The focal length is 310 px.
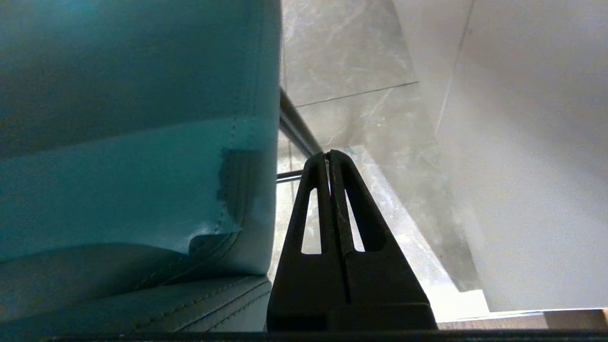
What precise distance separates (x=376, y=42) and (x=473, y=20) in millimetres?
548

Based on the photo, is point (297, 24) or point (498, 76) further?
point (297, 24)

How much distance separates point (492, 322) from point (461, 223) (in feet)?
0.640

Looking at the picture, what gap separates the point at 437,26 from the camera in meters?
0.604

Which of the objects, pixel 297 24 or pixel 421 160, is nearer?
pixel 421 160

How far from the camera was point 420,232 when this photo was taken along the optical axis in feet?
2.238

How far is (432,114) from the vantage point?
2.437 feet

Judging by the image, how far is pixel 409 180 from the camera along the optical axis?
737 millimetres

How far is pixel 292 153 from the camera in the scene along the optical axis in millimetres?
839

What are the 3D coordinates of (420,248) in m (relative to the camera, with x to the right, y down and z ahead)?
(0.249, 0.163, 0.667)

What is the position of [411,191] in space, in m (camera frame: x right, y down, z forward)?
(0.250, 0.043, 0.725)

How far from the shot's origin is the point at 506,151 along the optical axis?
38.6 cm

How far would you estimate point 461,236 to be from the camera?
65.6cm

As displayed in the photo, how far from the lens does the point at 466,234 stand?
2.024 feet

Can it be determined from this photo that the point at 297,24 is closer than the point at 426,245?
No

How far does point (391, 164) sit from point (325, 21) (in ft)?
1.879

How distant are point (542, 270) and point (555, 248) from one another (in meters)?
0.046

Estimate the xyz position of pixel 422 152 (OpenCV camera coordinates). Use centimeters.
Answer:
(29.0, -5.1, 75.8)

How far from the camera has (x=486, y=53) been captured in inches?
15.90

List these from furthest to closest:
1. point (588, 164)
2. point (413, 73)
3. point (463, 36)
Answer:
point (413, 73) > point (463, 36) > point (588, 164)

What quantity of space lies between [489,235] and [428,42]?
439mm

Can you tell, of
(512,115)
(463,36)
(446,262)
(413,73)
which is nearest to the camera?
(512,115)

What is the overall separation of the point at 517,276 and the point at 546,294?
6.2 centimetres
